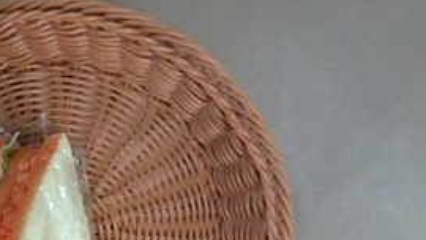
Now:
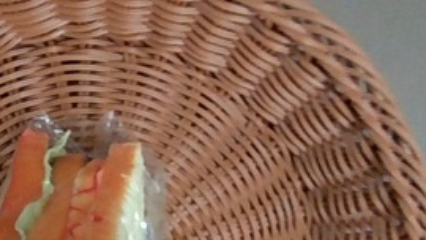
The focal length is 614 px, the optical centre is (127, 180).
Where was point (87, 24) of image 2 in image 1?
[21, 56]
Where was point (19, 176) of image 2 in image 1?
out of view
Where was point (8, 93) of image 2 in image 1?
out of view
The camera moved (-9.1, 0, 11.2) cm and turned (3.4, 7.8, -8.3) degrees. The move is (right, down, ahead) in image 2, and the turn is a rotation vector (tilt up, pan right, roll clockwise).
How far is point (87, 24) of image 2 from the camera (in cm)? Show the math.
Match in image 1: (21, 56)
Lens distortion: small
With the camera's turn undone = (21, 56) rotated by (-3.4, -7.8, 8.3) degrees = (-49, 70)
Shift in x = -49 - 87 = -136 px
Pixels from centre = -49 - 127 = -176 px
Depth = (focal length × move right - pixels from centre × move ahead) / shift = (614 × (-9.1) - (-176) × 11.2) / (-136) = (-5587.4 - (-1971.2)) / (-136) = -3616.2 / (-136) = 26.6 cm
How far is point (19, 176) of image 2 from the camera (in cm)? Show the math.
Match in image 1: out of view, so can't triangulate
Estimated depth ≈ 23.4 cm
